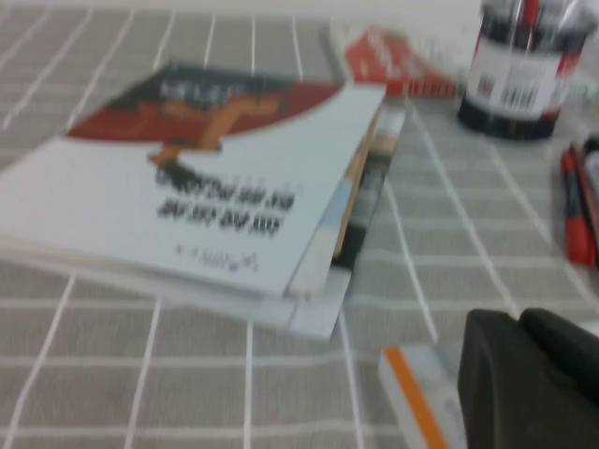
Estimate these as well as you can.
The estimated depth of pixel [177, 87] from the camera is 51.5 centimeters.
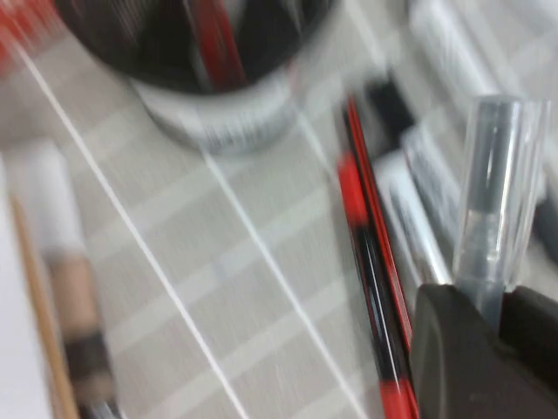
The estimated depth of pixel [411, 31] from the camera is 26.6 centimeters.
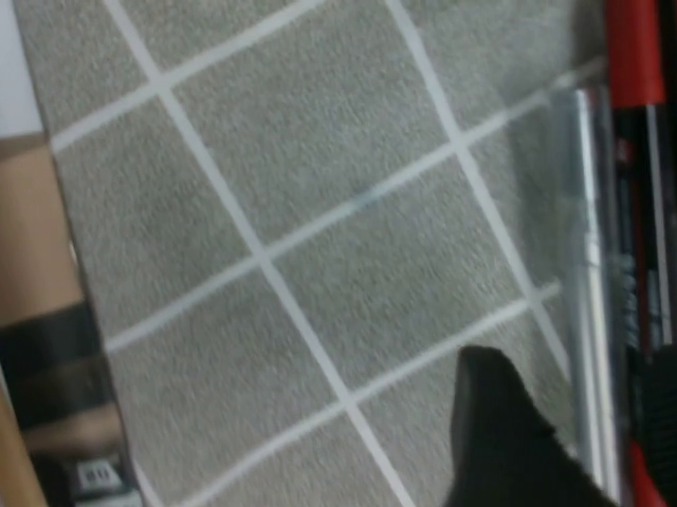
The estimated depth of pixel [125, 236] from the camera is 13.4 centimeters.
